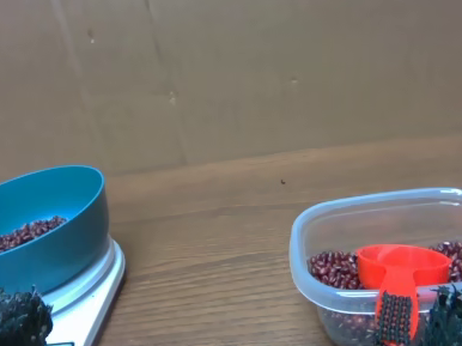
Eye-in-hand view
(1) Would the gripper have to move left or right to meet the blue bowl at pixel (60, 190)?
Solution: That's left.
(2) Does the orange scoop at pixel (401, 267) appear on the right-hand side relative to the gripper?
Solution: yep
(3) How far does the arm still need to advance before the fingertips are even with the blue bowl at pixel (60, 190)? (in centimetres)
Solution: 32.0 cm forward.
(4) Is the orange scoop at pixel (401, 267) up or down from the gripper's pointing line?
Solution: Go down.
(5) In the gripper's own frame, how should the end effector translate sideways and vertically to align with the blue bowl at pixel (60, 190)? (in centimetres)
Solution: It's 21.0 cm left and 13.4 cm down in the gripper's frame.
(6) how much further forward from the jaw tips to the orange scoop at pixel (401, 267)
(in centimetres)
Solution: Close to 13.2 cm.
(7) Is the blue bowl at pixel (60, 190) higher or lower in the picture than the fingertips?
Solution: In the picture, the blue bowl at pixel (60, 190) appears higher than the fingertips.
